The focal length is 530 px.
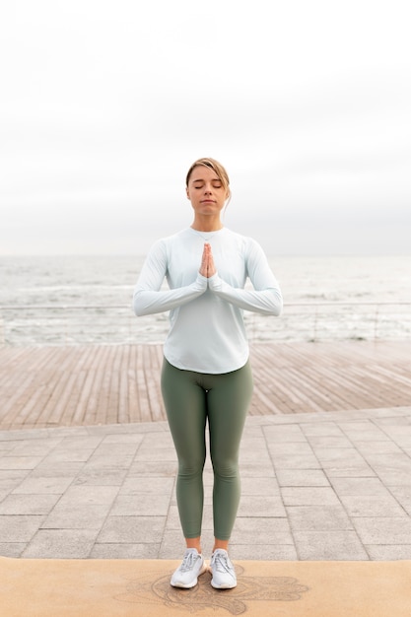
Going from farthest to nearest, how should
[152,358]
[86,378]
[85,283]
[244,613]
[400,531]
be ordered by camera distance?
[85,283] → [152,358] → [86,378] → [400,531] → [244,613]

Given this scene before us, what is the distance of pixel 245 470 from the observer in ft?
12.6

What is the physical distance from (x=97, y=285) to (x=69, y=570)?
44804 mm

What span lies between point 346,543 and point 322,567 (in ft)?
1.11

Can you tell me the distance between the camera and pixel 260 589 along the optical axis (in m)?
2.22

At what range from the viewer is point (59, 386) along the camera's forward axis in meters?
6.97

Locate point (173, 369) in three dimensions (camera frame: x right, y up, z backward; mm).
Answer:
(-128, -247, -2141)

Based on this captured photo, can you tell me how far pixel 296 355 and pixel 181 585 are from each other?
23.9 feet

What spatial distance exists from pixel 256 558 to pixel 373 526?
29.7 inches

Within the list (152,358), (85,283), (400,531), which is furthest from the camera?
(85,283)

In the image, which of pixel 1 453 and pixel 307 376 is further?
pixel 307 376

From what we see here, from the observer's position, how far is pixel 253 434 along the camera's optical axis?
4.79 metres

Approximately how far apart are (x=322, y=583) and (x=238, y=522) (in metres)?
0.78

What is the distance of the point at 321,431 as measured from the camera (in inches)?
190

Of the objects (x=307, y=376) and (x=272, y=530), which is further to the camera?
(x=307, y=376)

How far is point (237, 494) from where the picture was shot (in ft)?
7.35

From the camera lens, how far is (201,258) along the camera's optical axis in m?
2.10

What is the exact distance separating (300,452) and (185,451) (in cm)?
228

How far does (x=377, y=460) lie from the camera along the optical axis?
402cm

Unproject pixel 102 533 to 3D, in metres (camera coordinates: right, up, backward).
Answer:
(-0.56, -1.23, -2.87)

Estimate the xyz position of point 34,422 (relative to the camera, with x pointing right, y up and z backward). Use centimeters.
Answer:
(-174, -116, -536)

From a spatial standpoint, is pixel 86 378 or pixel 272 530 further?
pixel 86 378

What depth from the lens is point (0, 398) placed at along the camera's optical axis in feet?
20.9
